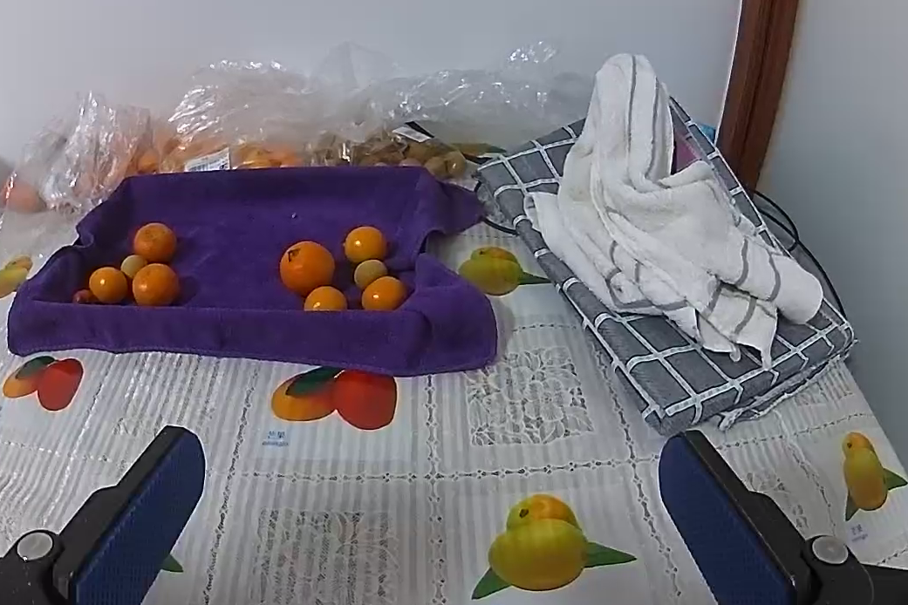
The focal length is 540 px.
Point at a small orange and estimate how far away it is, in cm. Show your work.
Pixel: (307, 265)
Edges: (280, 278), (331, 254)
Span in the image = sqrt((331 - 280)^2 + (278 - 254)^2) = 56 px
True span ≈ 4.3 cm
Depth = focal length * true span / span in the image = 540 * 4.3 / 56 = 41.5 cm
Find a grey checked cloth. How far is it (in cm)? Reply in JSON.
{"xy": [680, 384], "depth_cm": 31.1}
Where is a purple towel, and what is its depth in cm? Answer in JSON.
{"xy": [235, 222], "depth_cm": 49.2}
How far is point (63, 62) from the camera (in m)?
0.551
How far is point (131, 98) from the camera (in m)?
0.591
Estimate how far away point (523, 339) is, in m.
0.385
